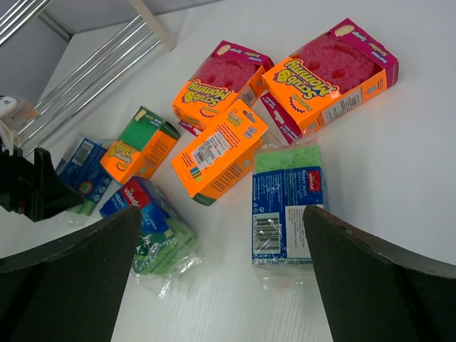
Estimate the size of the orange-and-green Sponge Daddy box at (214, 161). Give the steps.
Real size ≈ 13.0 cm
Opposite edges: (187, 189), (259, 117)
Apparent size = √((259 - 187)² + (189 - 117)²) = 102 px
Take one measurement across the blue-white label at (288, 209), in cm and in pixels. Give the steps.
Real size ≈ 9.2 cm
Opposite edges: (288, 169), (288, 262)
Apparent size = 262 - 169 = 93 px
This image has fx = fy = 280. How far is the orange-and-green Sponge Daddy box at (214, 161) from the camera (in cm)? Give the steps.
Depth = focal length × real size / apparent size = 280 × 13.0 / 102 = 35.7 cm
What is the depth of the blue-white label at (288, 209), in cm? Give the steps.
Depth = focal length × real size / apparent size = 280 × 9.2 / 93 = 27.7 cm
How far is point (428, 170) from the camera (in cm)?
29.5
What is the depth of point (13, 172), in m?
0.36
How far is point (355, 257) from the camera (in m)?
0.09
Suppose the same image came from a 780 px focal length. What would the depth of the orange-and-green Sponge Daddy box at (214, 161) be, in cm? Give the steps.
Depth = focal length × real size / apparent size = 780 × 13.0 / 102 = 99.4 cm
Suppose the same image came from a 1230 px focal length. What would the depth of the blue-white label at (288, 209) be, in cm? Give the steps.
Depth = focal length × real size / apparent size = 1230 × 9.2 / 93 = 121.7 cm
